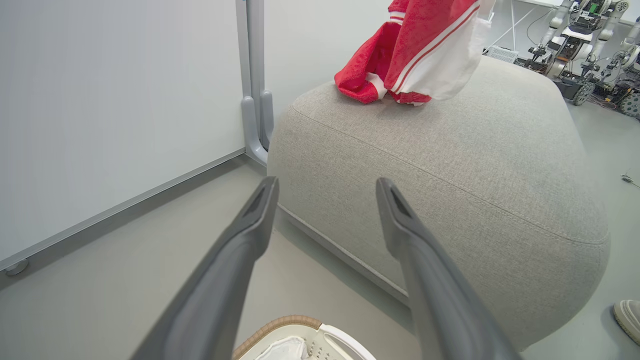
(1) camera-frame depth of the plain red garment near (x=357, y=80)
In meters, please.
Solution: 0.420 m.
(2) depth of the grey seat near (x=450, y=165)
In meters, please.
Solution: 0.340 m.
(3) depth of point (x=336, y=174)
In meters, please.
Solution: 0.398 m.
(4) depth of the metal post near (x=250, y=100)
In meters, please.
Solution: 0.665 m.
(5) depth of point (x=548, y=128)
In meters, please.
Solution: 0.399 m.
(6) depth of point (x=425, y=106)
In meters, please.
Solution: 0.429 m.
